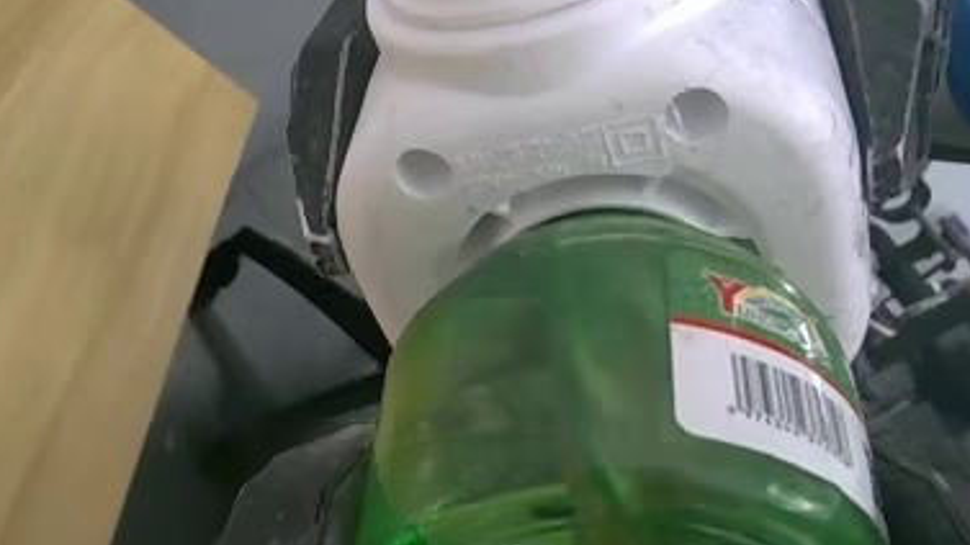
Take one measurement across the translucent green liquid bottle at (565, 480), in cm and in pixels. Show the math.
True size: about 3.7 cm
Opposite edges: (371, 480), (870, 480)
Apparent size = 870 - 371 = 499 px
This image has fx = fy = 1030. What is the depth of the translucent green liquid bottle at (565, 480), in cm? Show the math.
Distance = focal length * true size / apparent size = 1030 * 3.7 / 499 = 7.6 cm
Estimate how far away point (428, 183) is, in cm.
9.7
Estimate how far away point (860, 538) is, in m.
0.071
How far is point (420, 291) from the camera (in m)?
0.108
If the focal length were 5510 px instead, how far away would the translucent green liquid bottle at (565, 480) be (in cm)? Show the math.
Distance = focal length * true size / apparent size = 5510 * 3.7 / 499 = 40.9 cm
